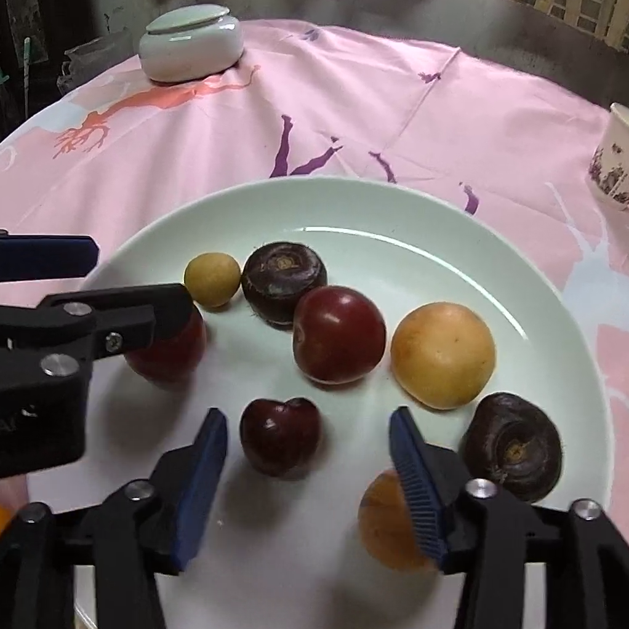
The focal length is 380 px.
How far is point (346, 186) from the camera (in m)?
0.201
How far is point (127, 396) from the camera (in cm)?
16.1
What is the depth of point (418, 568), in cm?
10.4
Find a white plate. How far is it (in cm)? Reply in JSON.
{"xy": [439, 226], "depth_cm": 19.2}
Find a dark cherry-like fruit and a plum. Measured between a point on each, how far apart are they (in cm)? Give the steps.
Dark cherry-like fruit: pixel (280, 437), depth ≈ 13.1 cm
Plum: pixel (173, 349), depth ≈ 14.1 cm
Offset across the image ≈ 5.3 cm
Depth offset = 14.1 - 13.1 = 1.0 cm
Distance = √(offset across the image² + depth offset²) = √(5.3² + 1.0²) = 5.4 cm
